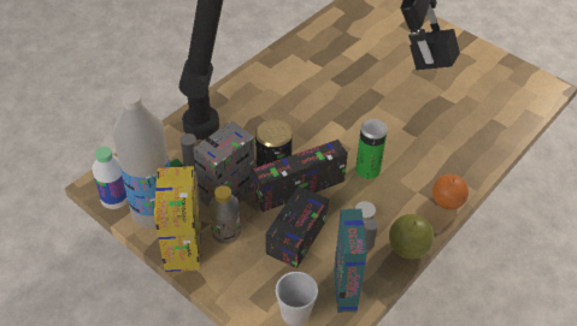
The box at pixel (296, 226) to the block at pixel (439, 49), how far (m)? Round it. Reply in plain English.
As the crow flies, the box at pixel (296, 226) to the block at pixel (439, 49) is 0.4 m.

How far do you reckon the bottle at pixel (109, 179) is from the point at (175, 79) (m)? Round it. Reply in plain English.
Going straight from the bottle at pixel (109, 179) to the point at (175, 79) covers 1.3 m.

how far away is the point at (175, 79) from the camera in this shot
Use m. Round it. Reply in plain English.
The point at (175, 79) lies at roughly 2.6 m from the camera.

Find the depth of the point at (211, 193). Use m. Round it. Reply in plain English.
The z-distance from the camera to the point at (211, 193) is 1.4 m.

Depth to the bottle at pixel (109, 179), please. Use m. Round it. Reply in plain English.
In this image, the depth of the bottle at pixel (109, 179) is roughly 1.4 m.

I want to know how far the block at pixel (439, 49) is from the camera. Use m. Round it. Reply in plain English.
The camera is separated from the block at pixel (439, 49) by 1.3 m.

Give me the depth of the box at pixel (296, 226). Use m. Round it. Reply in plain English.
The camera is separated from the box at pixel (296, 226) by 1.3 m.

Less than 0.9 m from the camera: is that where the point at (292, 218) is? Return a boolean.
false

